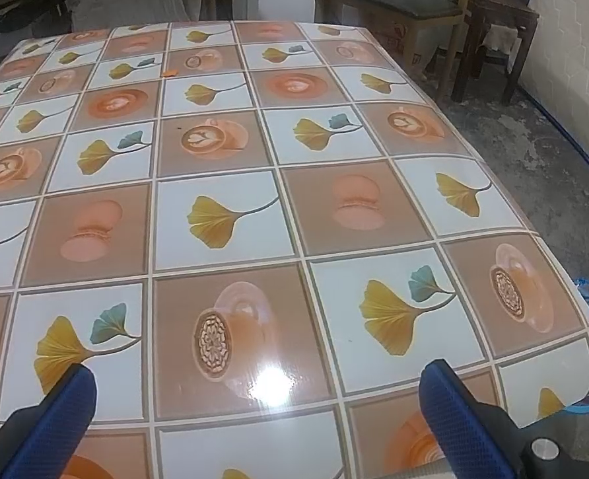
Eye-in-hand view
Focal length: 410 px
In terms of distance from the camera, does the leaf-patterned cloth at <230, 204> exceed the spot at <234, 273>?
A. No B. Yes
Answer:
B
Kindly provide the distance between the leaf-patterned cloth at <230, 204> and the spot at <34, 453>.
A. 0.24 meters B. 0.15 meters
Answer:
A
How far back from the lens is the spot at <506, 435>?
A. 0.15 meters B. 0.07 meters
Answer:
B
